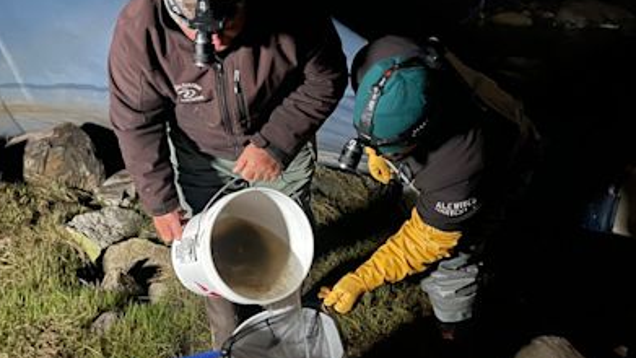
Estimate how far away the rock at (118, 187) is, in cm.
414.8
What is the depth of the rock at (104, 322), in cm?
325.0
